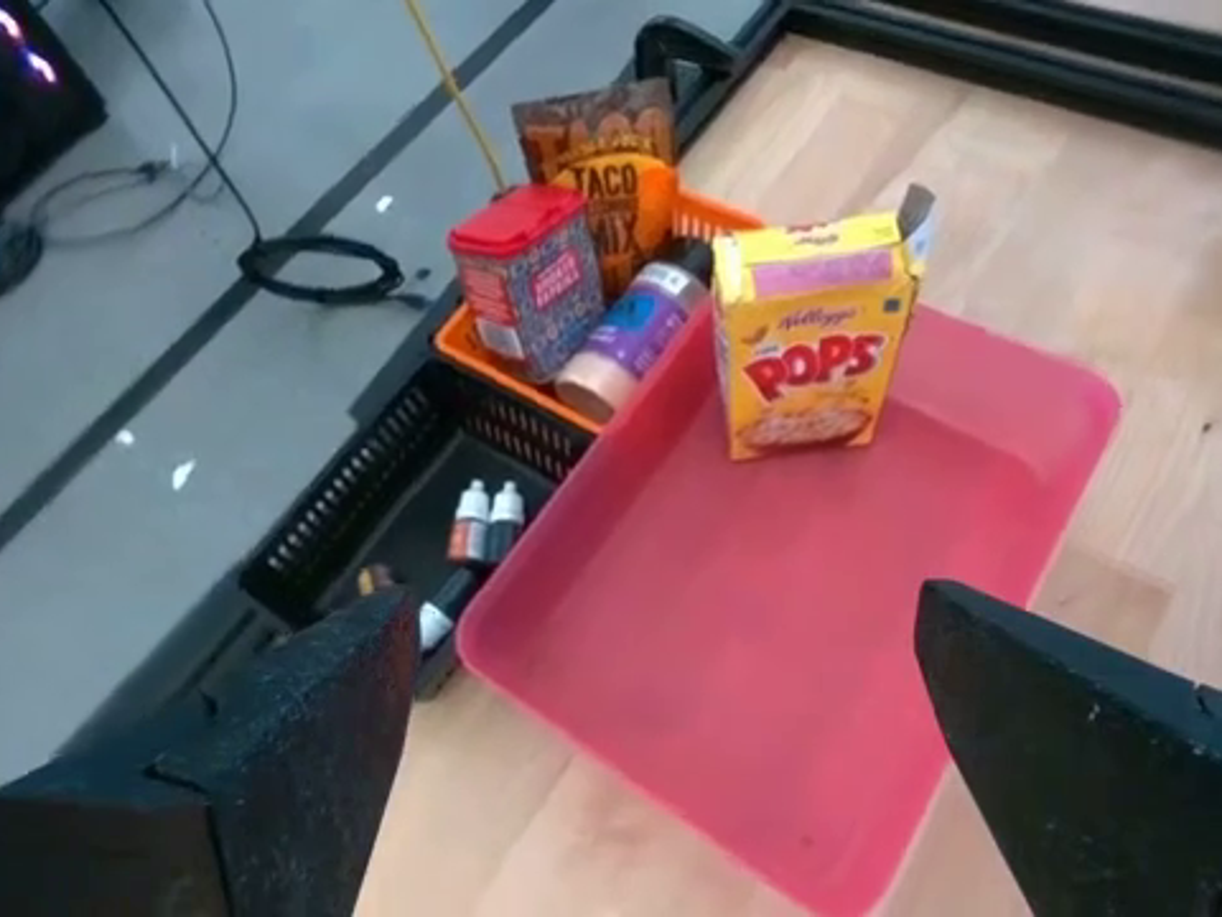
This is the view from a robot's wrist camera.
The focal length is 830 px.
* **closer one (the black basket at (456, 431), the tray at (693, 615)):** the tray
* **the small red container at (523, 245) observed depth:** 38.8 cm
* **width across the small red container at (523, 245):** 7.0 cm
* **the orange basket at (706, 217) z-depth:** 44.3 cm
